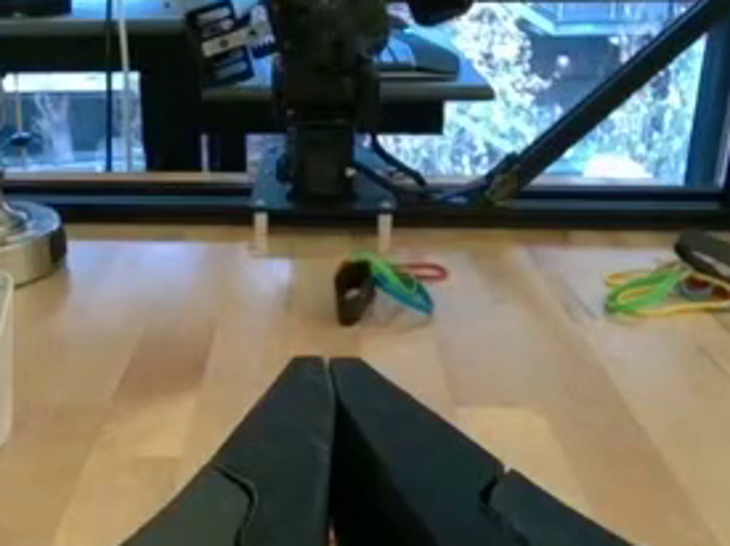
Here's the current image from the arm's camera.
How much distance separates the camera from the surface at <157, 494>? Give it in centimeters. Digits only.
39

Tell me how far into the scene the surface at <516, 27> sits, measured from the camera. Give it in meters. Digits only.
2.83

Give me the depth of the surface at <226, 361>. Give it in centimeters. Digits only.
52

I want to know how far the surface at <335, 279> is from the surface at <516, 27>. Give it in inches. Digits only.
95

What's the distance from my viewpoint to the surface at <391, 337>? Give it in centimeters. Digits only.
56

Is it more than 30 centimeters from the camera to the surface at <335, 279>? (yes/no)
Yes

